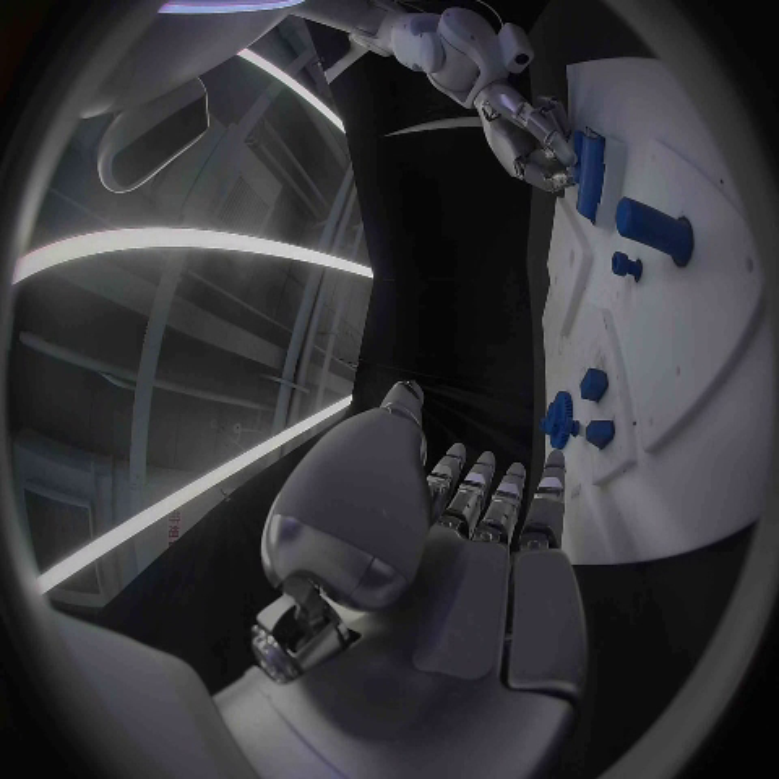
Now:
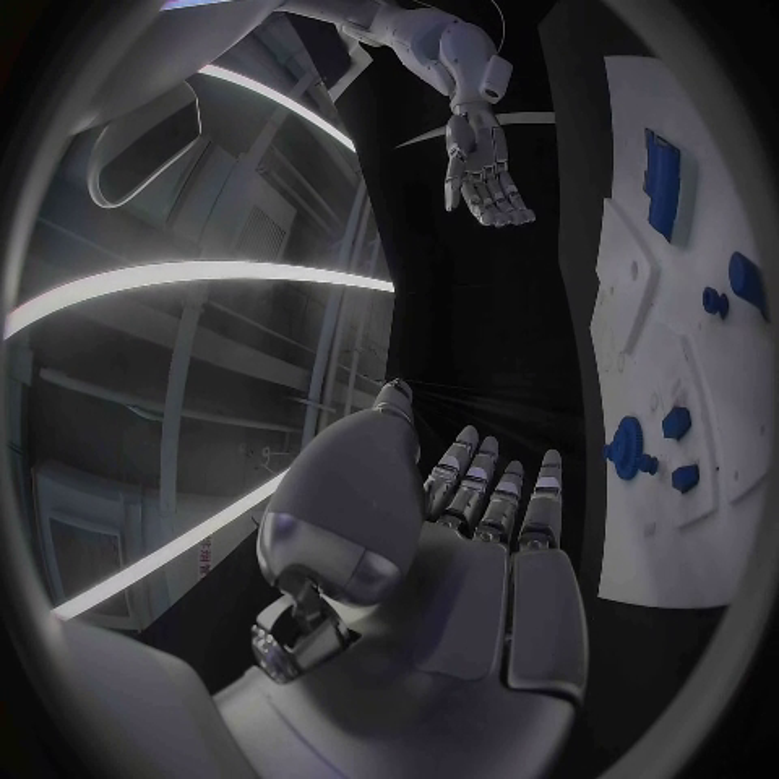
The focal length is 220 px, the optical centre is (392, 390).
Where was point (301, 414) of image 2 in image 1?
[273, 393]
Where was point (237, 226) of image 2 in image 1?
[222, 197]
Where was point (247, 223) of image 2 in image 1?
[232, 194]
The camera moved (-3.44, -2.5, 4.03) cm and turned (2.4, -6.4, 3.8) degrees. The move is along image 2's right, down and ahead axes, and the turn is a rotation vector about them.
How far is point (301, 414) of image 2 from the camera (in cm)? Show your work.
In image 1: (273, 393)
Lens distortion: too large to triangulate
Depth ≈ 250.7 cm
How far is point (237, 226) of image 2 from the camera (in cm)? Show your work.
In image 1: (222, 197)
Lens distortion: too large to triangulate
Depth ≈ 179.9 cm
